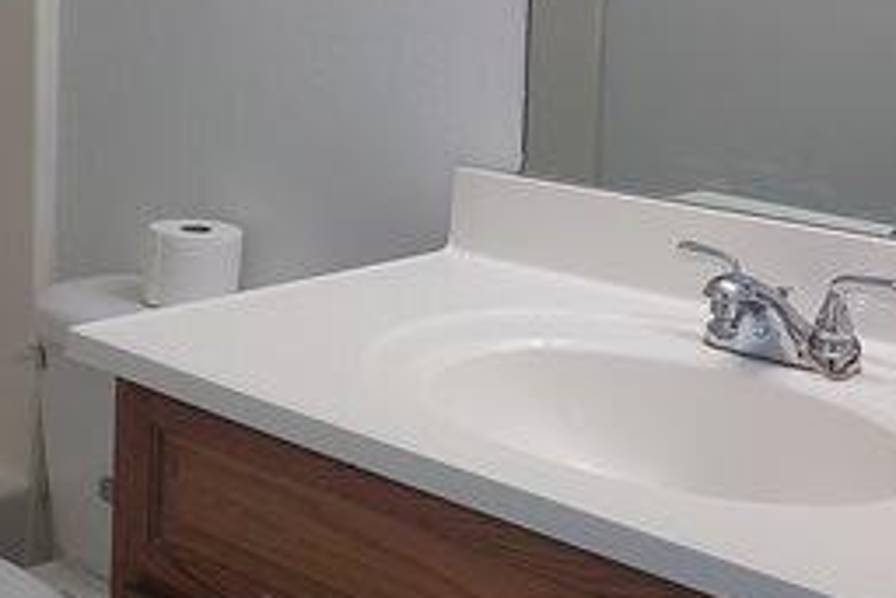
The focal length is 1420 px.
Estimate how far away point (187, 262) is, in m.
1.65
